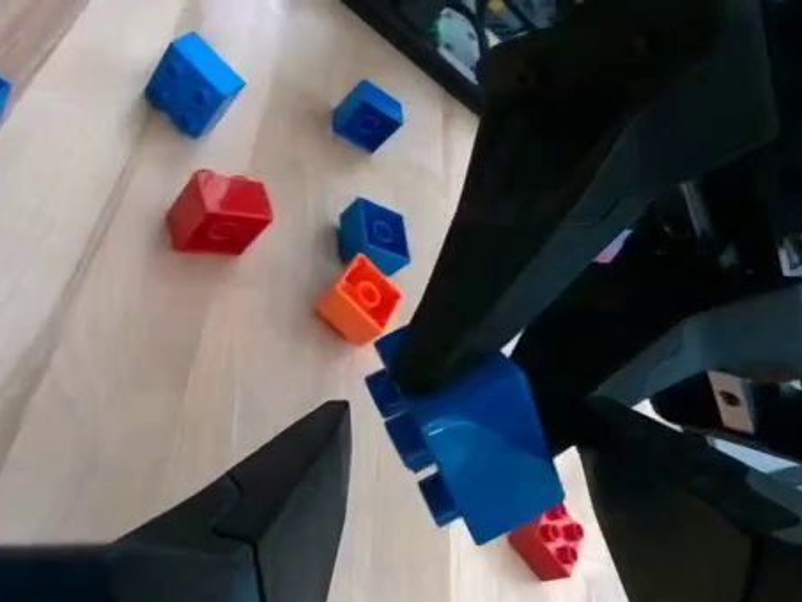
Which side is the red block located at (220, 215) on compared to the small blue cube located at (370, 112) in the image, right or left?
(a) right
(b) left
(b)
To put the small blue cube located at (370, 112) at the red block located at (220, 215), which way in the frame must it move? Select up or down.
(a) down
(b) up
(a)
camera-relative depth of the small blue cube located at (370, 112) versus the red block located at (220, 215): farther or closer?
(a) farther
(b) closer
(a)
